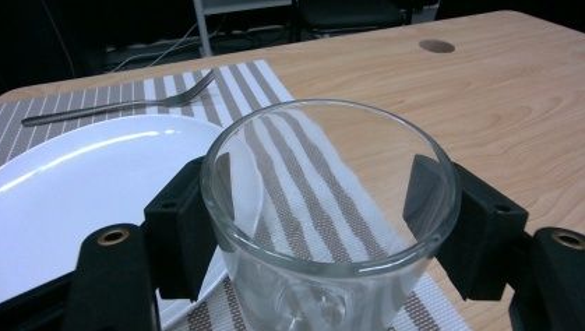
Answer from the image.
Locate a single fork and estimate the distance from the camera (centimetres).
Answer:
122,106, 31 cm
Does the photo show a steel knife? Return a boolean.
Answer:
False
Out of pixel 224,109 and pixel 101,242, which one is the farther away?
Answer:
Pixel 224,109
Which is at a greater distance from the camera, pixel 515,31 or pixel 362,91?
Answer:
Pixel 515,31
